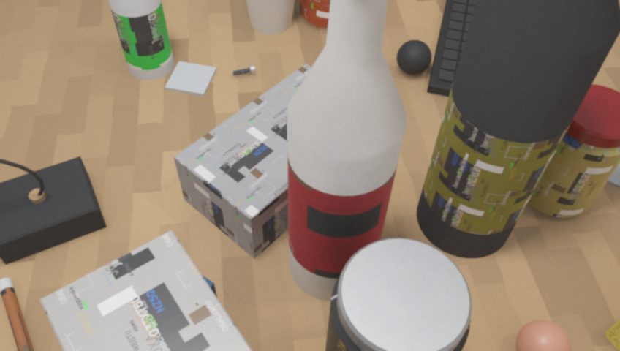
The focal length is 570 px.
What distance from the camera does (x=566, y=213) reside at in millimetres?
533

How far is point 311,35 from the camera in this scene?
71.0cm

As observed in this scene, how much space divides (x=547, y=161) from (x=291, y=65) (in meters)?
0.338

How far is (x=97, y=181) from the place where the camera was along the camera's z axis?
22.05 inches

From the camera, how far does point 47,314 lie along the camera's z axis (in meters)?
0.243

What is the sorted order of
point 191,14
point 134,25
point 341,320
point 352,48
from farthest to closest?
point 191,14 → point 134,25 → point 341,320 → point 352,48

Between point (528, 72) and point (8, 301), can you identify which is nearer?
point (528, 72)

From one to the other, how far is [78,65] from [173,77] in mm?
116

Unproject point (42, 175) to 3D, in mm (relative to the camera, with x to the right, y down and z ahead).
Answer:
(-243, 0, 522)

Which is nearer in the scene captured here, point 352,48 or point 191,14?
point 352,48

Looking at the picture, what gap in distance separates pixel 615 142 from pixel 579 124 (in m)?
0.031

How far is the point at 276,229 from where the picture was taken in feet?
1.673

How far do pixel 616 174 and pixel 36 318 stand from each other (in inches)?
21.86

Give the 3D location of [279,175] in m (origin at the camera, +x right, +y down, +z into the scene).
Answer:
(-0.026, 0.000, 0.488)

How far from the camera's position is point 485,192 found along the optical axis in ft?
1.448

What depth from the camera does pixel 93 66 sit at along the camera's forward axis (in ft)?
2.179

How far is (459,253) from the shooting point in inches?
20.15
